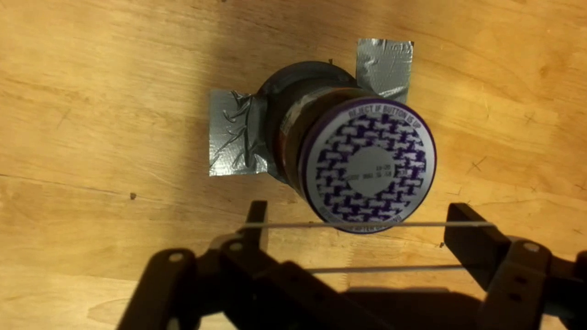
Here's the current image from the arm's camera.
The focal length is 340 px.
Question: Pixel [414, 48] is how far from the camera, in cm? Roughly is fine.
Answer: That's 27 centimetres.

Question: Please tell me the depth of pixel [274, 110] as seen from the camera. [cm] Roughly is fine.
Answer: 24 centimetres from the camera.

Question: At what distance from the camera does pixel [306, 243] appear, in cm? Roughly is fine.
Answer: 31 centimetres or so.

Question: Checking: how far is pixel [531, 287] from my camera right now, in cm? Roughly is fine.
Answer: Close to 9 centimetres.

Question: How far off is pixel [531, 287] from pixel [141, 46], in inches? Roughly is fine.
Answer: Just about 10 inches.

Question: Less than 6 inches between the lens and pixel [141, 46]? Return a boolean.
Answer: False

